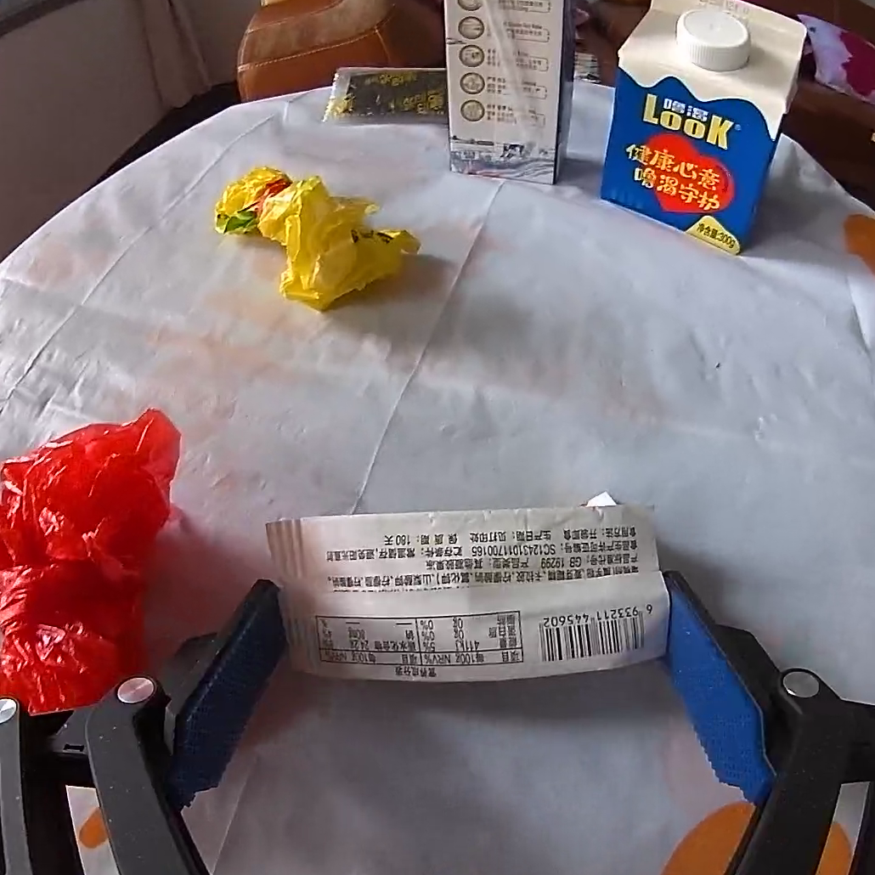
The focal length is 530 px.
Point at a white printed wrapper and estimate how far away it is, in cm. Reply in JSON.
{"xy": [461, 557], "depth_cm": 10.5}
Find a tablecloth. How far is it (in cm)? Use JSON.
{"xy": [555, 396], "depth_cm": 15.3}
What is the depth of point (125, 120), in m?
1.542
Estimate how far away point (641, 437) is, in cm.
14.4
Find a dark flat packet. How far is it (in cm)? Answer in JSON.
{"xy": [385, 94], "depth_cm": 26.4}
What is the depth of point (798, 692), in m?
0.063
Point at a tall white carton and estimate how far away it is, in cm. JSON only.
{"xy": [508, 56], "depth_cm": 18.3}
